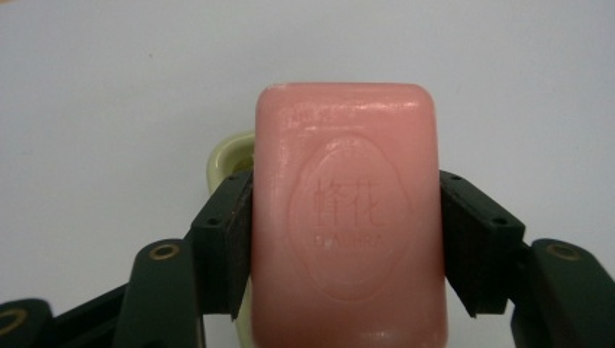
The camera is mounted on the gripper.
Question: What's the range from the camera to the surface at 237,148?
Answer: 16.1 cm

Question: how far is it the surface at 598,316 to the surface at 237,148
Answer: 14.3 cm

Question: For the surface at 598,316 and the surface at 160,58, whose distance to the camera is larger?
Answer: The surface at 160,58

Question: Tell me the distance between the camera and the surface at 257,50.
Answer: 21.7 cm

